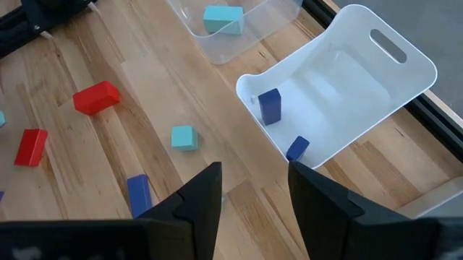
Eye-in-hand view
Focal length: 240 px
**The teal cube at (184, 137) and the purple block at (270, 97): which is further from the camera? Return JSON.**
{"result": "teal cube"}

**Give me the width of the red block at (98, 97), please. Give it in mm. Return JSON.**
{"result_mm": 40}

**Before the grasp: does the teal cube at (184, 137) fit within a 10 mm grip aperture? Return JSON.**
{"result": false}

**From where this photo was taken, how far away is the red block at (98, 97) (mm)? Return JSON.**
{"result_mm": 371}

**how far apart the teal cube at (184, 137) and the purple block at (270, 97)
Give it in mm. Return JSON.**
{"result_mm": 135}

